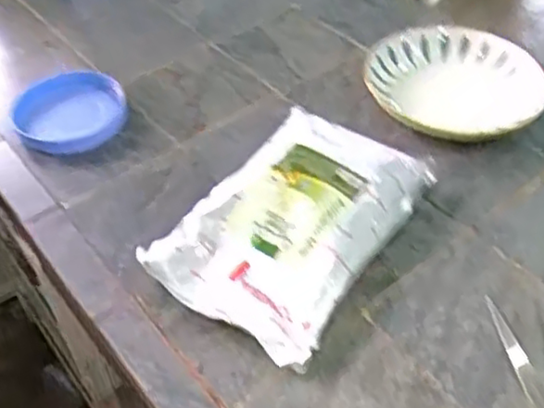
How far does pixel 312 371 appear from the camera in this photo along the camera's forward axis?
557 mm

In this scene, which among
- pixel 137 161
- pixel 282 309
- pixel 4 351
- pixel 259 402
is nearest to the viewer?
pixel 259 402

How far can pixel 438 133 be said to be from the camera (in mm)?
728

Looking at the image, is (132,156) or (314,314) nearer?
(314,314)

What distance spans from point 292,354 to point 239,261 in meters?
0.106

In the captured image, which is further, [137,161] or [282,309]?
[137,161]

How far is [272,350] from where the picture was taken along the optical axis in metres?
0.552

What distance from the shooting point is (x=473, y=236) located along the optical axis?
656mm

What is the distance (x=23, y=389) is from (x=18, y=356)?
0.281 ft

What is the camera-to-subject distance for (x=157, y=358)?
21.90 inches

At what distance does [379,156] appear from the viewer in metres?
0.709

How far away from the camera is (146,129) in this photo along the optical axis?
2.510 ft

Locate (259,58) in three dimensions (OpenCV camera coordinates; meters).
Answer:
(-0.016, -0.193, 0.865)

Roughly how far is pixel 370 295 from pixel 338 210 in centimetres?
8.4

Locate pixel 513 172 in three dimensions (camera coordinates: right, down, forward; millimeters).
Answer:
(260, -33, 699)

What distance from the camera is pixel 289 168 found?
25.57 inches

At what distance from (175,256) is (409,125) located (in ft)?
1.053

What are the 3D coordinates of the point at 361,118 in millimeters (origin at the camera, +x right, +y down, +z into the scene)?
(117, -112, 846)

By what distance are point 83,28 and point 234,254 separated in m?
0.580

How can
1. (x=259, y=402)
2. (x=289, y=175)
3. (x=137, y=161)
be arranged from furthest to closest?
1. (x=137, y=161)
2. (x=289, y=175)
3. (x=259, y=402)

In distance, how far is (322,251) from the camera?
59.0 centimetres

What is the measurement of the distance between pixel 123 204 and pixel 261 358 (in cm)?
25.0

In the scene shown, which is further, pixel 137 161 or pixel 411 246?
pixel 137 161
